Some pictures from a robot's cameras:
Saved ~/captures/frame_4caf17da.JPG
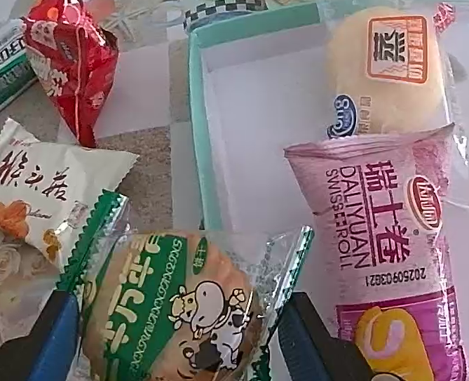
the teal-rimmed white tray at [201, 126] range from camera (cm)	18.4
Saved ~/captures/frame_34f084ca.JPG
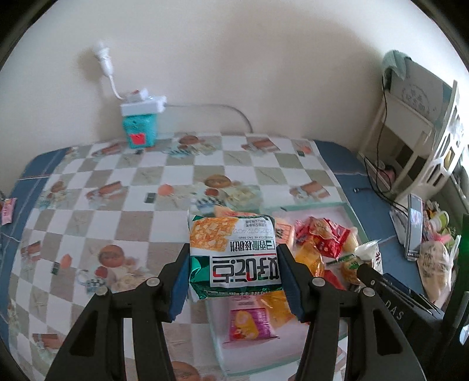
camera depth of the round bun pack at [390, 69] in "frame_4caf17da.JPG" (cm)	15.8
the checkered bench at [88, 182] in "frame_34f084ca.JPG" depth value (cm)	32.1
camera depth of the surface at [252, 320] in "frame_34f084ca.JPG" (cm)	16.8
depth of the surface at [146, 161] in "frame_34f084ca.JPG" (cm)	38.6
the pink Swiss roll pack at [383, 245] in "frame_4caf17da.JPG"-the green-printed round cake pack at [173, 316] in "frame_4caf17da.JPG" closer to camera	green-printed round cake pack
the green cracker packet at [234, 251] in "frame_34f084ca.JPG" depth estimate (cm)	10.8
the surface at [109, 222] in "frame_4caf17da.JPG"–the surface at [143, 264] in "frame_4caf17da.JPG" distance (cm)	2.6
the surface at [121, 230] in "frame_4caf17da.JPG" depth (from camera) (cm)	13.8
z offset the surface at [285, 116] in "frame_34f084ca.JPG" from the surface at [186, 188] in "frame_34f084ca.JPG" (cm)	13.9
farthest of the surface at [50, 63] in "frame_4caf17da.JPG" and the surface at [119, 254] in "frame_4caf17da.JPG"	surface at [50, 63] in "frame_4caf17da.JPG"
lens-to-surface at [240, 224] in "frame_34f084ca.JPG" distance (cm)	11.8
